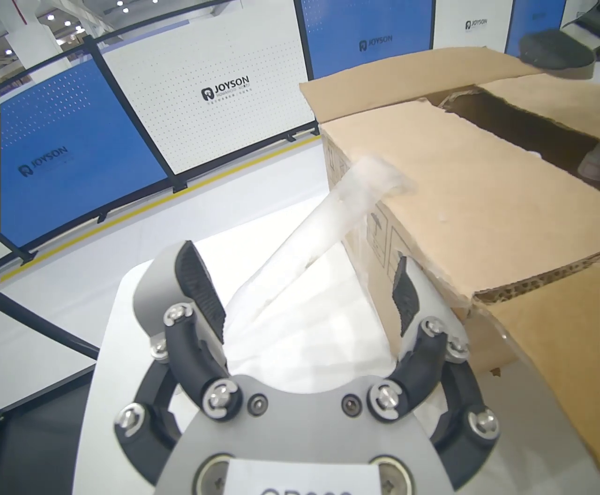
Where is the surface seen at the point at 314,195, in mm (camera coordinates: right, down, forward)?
(63, -359, 1536)

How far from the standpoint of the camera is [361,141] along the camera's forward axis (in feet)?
0.58

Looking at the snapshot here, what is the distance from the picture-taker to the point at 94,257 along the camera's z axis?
1.54 metres

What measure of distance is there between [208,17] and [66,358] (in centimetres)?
228.7

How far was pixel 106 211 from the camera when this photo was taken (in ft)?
6.07

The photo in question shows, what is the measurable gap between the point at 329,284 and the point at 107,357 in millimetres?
308

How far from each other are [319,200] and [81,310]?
1.60 meters

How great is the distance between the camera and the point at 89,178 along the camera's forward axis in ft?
5.38

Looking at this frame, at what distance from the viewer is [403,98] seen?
226mm

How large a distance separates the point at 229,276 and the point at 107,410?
0.672 ft

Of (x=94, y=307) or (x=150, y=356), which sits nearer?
(x=150, y=356)

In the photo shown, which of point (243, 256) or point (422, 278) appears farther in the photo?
point (243, 256)

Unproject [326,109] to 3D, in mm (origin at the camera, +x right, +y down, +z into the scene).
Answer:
(22, -146, 234)

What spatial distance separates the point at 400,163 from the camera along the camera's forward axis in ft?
0.48

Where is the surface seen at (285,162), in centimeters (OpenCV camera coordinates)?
(-17.6, -75.4, 196.8)

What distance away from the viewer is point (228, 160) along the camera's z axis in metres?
2.12

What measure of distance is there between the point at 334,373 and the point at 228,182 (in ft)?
6.48

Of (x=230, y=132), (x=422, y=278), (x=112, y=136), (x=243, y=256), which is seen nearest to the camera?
(x=422, y=278)

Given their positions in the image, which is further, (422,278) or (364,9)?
(364,9)

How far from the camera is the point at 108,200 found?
180.1 cm

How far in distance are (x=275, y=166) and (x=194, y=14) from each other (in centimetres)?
117.8

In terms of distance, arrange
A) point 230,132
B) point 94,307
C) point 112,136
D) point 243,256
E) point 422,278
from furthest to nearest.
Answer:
point 230,132 > point 112,136 > point 94,307 > point 243,256 > point 422,278

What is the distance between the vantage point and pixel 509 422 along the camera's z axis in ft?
0.53
